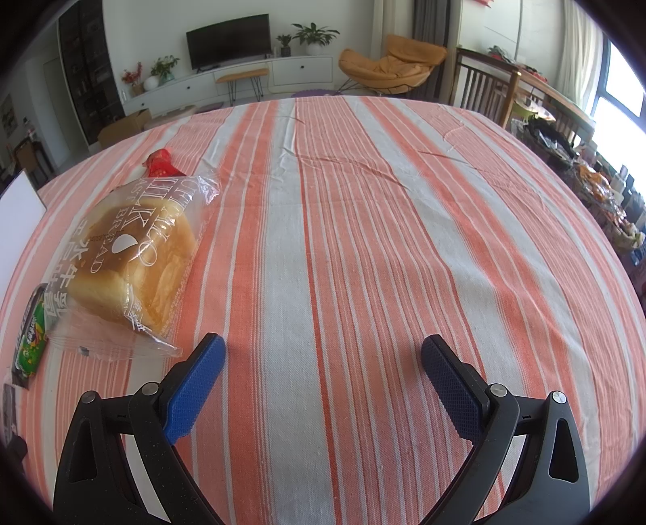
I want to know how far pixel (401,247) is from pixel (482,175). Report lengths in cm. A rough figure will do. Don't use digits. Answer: fifteen centimetres
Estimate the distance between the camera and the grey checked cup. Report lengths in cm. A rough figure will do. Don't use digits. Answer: not in view
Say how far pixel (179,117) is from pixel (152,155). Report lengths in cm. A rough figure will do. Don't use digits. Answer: two hundred thirty-three centimetres
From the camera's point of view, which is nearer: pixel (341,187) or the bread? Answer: the bread
